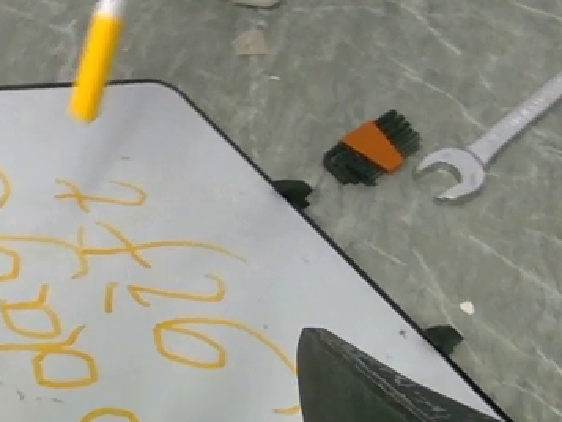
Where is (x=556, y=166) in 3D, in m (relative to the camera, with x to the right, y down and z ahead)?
(0.199, -0.032, 0.566)

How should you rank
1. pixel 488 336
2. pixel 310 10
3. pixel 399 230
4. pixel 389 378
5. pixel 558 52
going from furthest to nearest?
pixel 310 10 > pixel 558 52 > pixel 399 230 > pixel 488 336 > pixel 389 378

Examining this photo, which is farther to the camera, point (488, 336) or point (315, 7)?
point (315, 7)

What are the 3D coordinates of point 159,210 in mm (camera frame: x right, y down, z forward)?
(-80, -1, 443)

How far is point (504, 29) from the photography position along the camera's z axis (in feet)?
2.14

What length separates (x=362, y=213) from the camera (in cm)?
54.6

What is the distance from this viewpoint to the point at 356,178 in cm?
56.1

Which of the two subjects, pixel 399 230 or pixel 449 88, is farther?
pixel 449 88

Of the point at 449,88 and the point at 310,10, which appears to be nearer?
the point at 449,88

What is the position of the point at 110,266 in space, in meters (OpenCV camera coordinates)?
(-0.098, 0.032, 0.381)

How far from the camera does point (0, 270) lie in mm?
342

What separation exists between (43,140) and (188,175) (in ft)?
0.35

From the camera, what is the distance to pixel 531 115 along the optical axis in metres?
0.59

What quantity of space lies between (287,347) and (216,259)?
7.3 centimetres

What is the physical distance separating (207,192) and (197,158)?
4.2 centimetres

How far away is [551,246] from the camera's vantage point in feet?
1.73

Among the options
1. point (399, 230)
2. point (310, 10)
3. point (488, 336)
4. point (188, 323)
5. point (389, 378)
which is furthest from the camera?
point (310, 10)

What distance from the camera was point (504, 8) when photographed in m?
0.67

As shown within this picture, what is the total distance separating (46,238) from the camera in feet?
1.24

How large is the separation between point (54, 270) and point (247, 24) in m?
0.39

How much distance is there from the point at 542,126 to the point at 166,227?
321 mm

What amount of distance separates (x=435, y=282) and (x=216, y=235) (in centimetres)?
16.4

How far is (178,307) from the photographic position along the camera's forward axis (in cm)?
37.9
